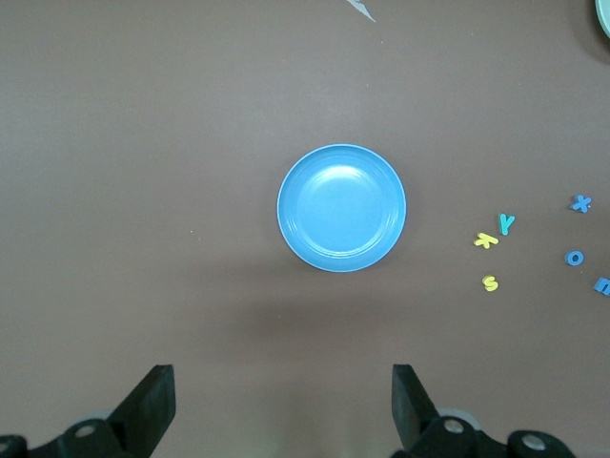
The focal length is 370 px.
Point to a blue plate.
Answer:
(341, 209)
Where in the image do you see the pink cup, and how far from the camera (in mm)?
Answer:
No pink cup in view, so I can't say.
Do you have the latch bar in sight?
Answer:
No.
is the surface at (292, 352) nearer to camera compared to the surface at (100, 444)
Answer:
No.
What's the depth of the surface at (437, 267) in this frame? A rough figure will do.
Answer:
Approx. 606 millimetres.
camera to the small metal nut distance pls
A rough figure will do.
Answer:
I can't find the small metal nut in this picture.
